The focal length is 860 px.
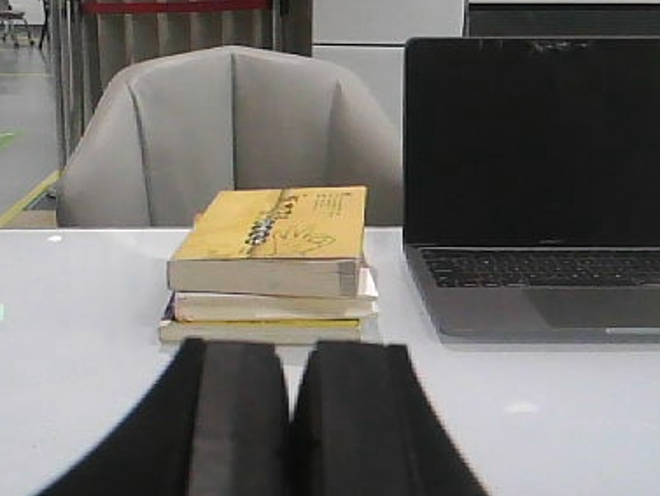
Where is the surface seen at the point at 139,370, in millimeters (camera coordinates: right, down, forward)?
(-134, 86, 605)

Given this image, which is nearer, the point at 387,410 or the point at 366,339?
the point at 387,410

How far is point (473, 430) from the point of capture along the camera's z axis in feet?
1.765

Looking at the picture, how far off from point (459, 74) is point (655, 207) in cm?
23.6

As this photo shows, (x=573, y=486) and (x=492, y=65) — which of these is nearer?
(x=573, y=486)

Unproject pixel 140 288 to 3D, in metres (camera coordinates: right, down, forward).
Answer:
(-0.167, 0.035, 0.752)

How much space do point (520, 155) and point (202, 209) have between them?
498 millimetres

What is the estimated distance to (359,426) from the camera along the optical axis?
9.4cm

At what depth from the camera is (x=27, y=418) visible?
539 millimetres

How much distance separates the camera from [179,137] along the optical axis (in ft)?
3.807

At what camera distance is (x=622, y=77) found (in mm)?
834

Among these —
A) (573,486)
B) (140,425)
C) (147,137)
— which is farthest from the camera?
(147,137)

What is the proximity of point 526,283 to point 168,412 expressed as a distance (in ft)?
2.249

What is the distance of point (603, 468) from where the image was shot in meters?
0.502

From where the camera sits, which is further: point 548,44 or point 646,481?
point 548,44

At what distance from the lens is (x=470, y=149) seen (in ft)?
2.742

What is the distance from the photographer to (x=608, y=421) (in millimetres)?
553

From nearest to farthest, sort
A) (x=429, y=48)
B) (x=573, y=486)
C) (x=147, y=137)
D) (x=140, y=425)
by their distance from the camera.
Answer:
(x=140, y=425) < (x=573, y=486) < (x=429, y=48) < (x=147, y=137)

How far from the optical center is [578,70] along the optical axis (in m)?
0.829

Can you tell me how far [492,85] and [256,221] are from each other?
273 millimetres

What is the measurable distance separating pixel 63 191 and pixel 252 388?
1002 mm

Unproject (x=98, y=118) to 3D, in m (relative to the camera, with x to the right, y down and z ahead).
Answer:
(-0.305, -0.171, 1.115)

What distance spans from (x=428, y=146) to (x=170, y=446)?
0.762 m
